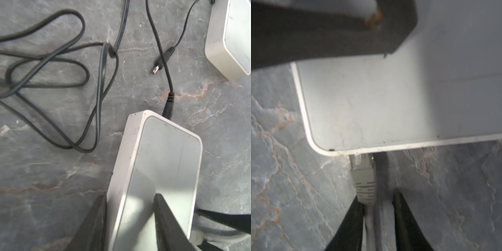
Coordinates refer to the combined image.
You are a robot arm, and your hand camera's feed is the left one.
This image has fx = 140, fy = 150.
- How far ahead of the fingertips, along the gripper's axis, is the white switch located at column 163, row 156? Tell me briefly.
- About 1.9 centimetres along the axis.
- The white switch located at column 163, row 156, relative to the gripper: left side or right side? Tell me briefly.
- right
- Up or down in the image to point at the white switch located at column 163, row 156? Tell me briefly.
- Up, as the camera sees it.
